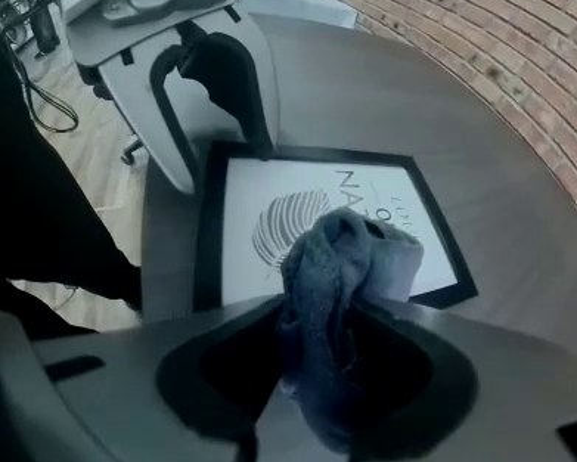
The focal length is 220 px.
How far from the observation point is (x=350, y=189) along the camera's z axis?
0.188 m

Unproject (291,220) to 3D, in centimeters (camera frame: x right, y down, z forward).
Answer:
(0.2, -0.8, 16.6)

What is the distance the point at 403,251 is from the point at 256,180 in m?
0.122

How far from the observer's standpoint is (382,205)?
0.184 m

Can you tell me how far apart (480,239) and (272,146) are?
235 millimetres

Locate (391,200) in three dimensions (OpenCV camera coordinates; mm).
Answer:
(95, -26, 189)

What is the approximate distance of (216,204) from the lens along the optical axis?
16.2 cm

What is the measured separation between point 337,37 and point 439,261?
1.865ft

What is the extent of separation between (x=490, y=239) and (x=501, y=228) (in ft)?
0.126

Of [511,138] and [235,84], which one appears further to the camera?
[511,138]

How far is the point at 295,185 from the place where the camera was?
181mm

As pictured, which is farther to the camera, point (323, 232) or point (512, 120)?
point (512, 120)

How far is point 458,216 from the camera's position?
0.203 m

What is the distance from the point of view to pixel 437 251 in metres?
0.171

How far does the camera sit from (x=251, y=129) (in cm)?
15.9

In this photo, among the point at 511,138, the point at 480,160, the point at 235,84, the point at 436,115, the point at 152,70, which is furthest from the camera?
the point at 511,138

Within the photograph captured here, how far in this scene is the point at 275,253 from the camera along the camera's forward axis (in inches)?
6.03

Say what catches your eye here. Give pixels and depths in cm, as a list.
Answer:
- cloth (341, 279): 10.3 cm
